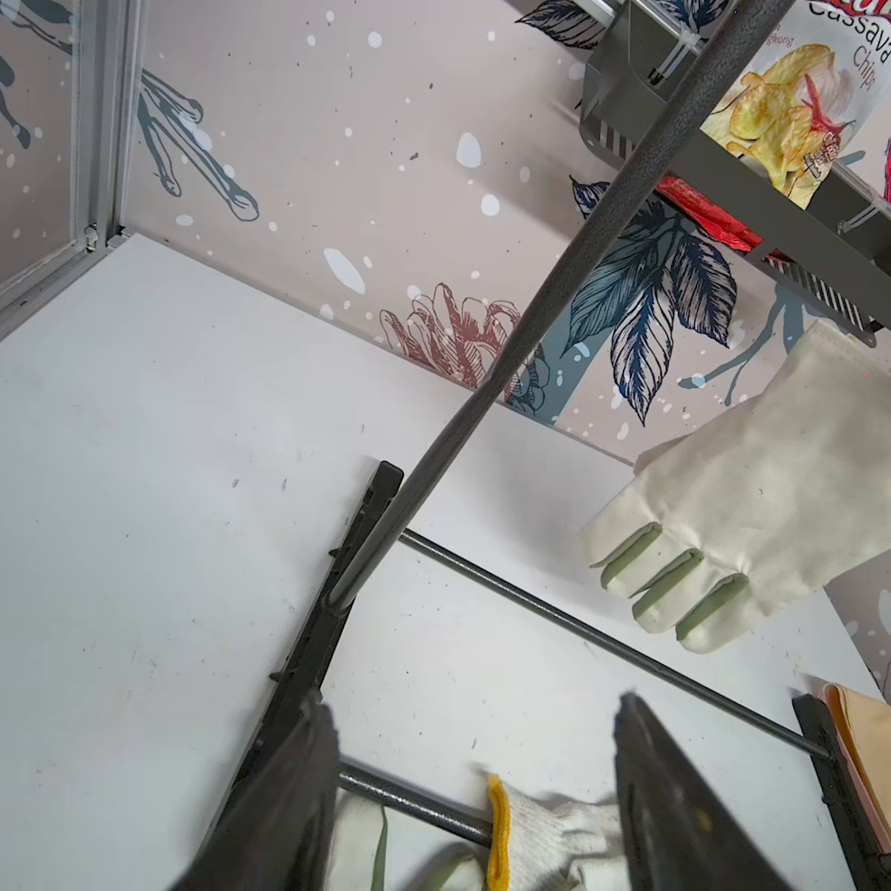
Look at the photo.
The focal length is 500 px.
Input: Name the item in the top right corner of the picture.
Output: A bag of cassava chips
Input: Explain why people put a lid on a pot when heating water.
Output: A lid keeps heat and steam in, so the water boils sooner.
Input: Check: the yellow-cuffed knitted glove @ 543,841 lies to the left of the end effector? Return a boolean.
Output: False
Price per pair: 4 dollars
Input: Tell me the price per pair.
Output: The price per pair is 4 dollars.
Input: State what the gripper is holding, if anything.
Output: Nothing; its jaws are open
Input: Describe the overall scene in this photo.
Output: A dark metal rack stands on a white surface against a pale wall with a leaf and flower pattern. A cream work glove with green between its fingers hangs at the right, and more gloves lie near the bottom. A grey shelf or basket in the upper right holds snack packets.
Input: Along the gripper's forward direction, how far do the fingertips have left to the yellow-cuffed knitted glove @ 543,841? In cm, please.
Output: Roughly 12.3 cm.
